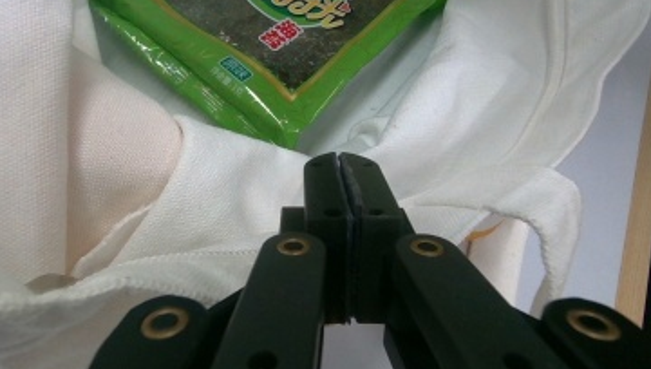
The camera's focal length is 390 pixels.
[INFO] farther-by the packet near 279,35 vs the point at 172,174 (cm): 6.9
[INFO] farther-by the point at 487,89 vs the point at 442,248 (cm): 8.3
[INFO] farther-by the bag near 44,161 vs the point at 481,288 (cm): 2.6
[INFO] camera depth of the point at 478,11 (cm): 18.6
